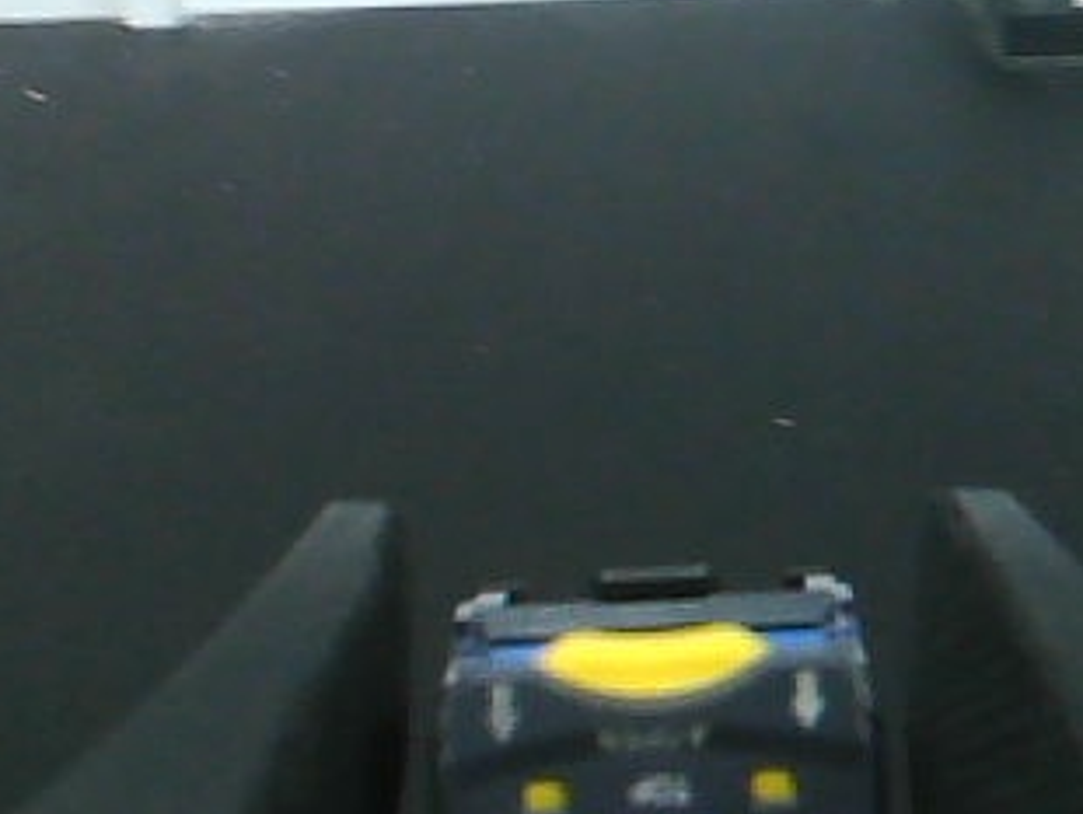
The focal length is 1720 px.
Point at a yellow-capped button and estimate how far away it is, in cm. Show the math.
Location: (693, 658)
Endpoints: (543, 668), (766, 656)
Size in the image = sqrt((766 - 543)**2 + (668 - 656)**2) = 223 px
Real size ~ 1.4 cm
Distance from the camera = focal length * real size / size in the image = 1720 * 1.4 / 223 = 10.8 cm
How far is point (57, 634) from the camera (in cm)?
53.6
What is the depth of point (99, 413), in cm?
62.7
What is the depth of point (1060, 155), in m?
0.752
